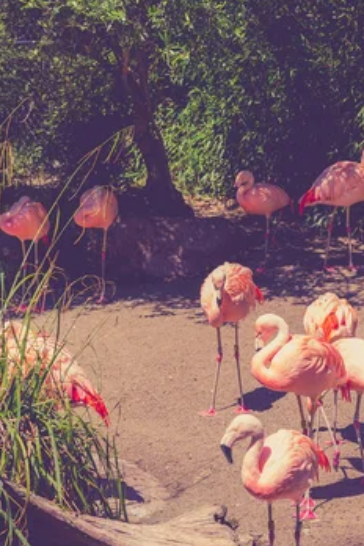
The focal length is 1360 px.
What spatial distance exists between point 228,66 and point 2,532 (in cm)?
630

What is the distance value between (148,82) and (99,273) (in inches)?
82.7

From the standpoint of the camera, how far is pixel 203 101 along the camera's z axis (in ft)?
42.6

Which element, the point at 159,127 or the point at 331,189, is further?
the point at 159,127

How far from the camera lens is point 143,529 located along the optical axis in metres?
6.75

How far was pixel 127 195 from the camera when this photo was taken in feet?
41.2

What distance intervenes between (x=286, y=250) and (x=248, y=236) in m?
0.48

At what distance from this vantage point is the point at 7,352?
266 inches

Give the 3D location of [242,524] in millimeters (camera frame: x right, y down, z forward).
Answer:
(320, 1337, 7176)

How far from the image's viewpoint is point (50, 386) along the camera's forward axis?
7.04m

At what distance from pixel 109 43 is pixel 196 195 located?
306 cm

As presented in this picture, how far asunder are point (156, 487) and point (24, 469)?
4.09 ft

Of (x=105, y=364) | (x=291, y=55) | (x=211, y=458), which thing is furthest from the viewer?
(x=291, y=55)

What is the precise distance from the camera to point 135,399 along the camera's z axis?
903cm

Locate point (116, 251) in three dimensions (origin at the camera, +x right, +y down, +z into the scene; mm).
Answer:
(-557, -181, 11663)

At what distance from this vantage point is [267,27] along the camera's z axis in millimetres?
11786

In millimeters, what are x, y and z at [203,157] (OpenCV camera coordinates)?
(202, -1094, 12924)

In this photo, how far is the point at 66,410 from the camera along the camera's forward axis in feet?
22.5

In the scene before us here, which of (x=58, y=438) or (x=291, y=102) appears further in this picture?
(x=291, y=102)

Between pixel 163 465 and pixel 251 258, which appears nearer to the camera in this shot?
pixel 163 465

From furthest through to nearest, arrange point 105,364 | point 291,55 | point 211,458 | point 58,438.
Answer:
point 291,55 > point 105,364 > point 211,458 > point 58,438

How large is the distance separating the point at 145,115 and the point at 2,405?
5682 mm

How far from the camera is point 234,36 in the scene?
11682mm
